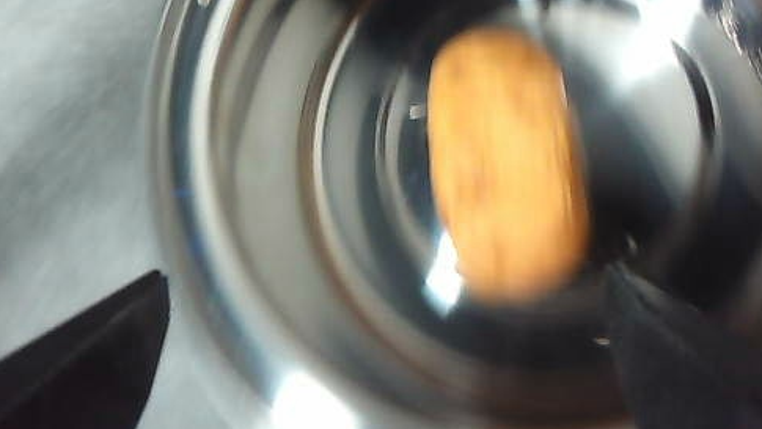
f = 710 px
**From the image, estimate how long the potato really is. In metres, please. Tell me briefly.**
Around 0.097 m, longest side.

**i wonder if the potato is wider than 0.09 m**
no

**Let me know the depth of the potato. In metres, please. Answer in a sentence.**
It's about 0.233 m away.

